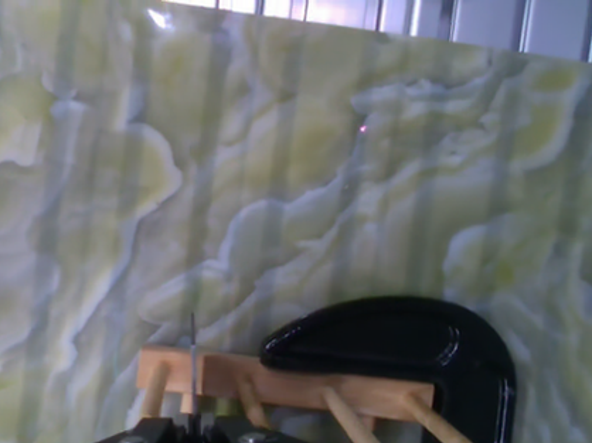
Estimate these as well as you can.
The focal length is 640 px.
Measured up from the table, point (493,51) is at 0 millimeters.
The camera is 345 millimeters above the table.
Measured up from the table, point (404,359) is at 15 millimeters.
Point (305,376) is 17 millimeters above the table.
